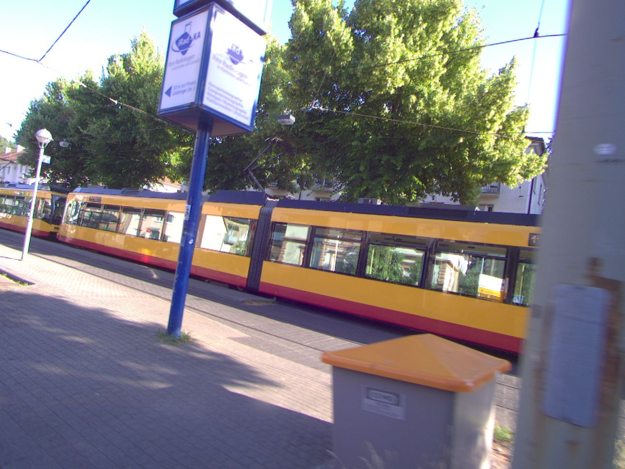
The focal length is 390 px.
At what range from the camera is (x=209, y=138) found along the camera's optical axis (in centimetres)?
549

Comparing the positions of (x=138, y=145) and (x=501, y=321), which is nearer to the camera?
(x=501, y=321)

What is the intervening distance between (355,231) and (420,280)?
2.22 meters

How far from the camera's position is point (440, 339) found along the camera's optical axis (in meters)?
10.5

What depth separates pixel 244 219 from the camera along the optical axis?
13.3 meters

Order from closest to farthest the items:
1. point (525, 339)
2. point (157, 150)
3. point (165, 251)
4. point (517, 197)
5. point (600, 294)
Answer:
point (600, 294) < point (525, 339) < point (165, 251) < point (517, 197) < point (157, 150)

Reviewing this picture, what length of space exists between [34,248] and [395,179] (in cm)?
1691

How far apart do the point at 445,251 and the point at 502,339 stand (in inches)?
90.1

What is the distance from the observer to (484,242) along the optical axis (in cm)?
925

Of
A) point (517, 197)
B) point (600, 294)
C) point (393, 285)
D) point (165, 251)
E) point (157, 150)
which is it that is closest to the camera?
point (600, 294)

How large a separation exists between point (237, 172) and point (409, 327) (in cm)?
1433

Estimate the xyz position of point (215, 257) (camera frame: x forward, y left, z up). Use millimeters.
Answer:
(13658, 3481, -804)

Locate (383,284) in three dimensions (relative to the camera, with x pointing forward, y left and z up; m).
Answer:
(10.30, -1.88, -1.28)

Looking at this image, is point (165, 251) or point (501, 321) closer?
point (501, 321)

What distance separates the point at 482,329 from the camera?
8980mm

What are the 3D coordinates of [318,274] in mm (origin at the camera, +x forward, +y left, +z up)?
(11316, -183, -1133)

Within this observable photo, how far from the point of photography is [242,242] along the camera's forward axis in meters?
16.3

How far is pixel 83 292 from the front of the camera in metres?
7.86

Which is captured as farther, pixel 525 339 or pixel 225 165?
pixel 225 165

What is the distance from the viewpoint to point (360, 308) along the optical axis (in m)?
10.5

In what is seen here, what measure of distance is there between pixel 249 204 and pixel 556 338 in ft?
31.2

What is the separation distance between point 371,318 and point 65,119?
32770 millimetres

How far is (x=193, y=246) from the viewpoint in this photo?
214 inches
